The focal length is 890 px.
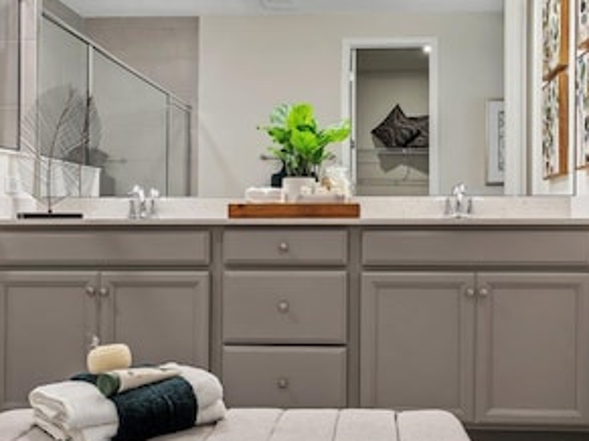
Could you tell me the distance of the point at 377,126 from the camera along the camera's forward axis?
3.75m

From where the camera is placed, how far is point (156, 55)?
3791mm

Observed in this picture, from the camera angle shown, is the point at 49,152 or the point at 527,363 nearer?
the point at 527,363

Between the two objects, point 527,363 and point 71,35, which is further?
point 71,35

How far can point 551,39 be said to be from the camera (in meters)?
3.76

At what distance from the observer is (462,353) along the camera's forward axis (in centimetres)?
325

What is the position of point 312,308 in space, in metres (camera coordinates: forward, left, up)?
(3.26, -0.06, -0.32)

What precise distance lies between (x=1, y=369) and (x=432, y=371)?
62.5 inches

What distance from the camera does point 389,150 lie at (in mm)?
3744

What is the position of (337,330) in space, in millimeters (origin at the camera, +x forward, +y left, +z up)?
(3266, -153, -401)

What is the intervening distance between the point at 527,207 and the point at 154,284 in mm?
1560

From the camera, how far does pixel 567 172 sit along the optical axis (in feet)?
12.2

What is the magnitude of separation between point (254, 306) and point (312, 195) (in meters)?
0.57

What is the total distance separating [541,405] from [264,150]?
1489mm

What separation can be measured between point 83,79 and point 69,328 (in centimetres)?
113

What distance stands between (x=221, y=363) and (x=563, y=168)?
162 cm

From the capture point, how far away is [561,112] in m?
3.72

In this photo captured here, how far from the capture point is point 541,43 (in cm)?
379

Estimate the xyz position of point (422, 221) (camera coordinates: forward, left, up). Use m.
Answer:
(3.26, -0.46, 0.00)

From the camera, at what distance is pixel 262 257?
129 inches
